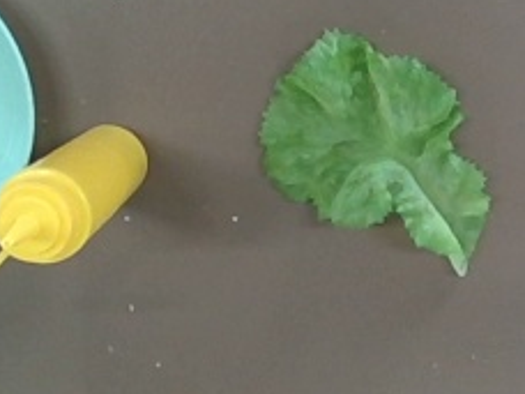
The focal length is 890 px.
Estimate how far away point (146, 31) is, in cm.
55.2
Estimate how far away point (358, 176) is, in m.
0.55
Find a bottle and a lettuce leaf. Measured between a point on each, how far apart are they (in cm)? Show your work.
Bottle: at (58, 201), depth ≈ 41.8 cm
Lettuce leaf: at (360, 120), depth ≈ 55.0 cm
Offset in the image plane ≈ 15.0 cm
Depth offset = 55.0 − 41.8 = 13.2 cm
Straight-line distance = √(offset in the image plane² + depth offset²) = √(15.0² + 13.2²) = 20.0 cm
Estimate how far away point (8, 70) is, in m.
0.54
